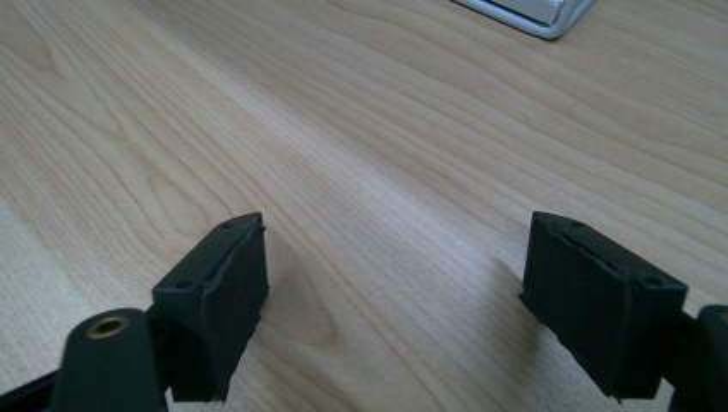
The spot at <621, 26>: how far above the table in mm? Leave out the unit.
0
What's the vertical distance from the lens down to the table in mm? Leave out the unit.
102
